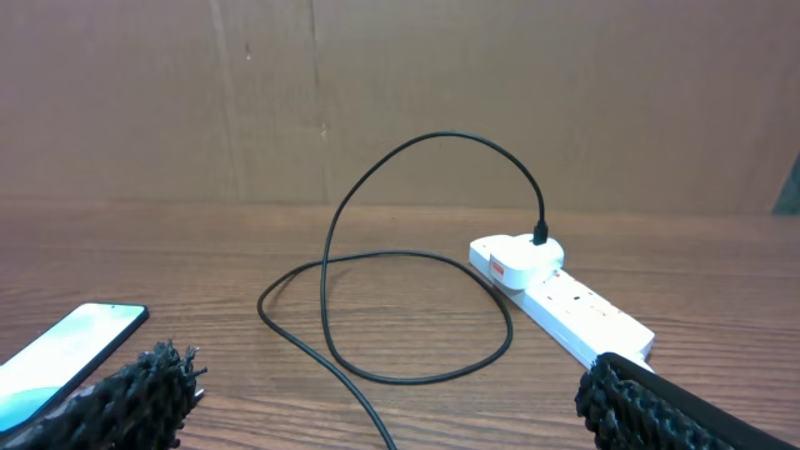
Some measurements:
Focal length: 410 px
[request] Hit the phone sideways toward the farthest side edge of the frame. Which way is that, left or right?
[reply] right
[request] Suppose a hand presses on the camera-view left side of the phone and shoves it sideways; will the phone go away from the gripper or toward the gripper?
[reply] toward the gripper
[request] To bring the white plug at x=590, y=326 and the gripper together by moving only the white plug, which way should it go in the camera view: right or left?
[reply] left
